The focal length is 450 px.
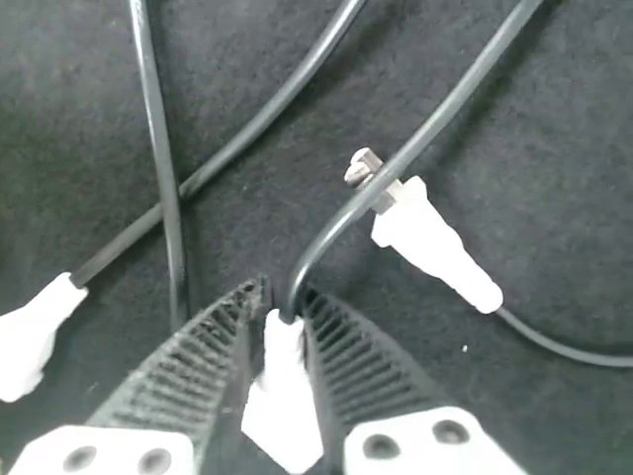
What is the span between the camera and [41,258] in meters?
0.137

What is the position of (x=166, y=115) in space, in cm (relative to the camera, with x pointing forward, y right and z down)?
(12.8, -4.1, -3.3)

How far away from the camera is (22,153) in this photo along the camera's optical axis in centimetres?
13.5

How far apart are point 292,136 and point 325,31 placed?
2.9cm

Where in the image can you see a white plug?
[281,392]

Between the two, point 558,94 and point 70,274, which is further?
point 70,274

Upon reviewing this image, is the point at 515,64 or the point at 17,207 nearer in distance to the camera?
the point at 515,64

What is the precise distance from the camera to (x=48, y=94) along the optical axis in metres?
0.132

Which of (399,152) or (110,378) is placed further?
(110,378)

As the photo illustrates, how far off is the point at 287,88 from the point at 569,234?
0.084 meters

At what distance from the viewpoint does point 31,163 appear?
0.441 feet

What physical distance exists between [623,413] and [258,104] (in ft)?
0.427

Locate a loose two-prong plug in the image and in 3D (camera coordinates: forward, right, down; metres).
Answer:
(425, 237), at (0.120, 0.031, 0.002)

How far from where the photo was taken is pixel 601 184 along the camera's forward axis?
0.116m

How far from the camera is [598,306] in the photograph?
11.9cm

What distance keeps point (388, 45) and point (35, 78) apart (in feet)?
0.335

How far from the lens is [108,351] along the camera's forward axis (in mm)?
137

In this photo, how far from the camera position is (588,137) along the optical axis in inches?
4.55

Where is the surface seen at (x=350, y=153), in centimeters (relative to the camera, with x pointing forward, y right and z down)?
(12.3, 1.1, -2.1)
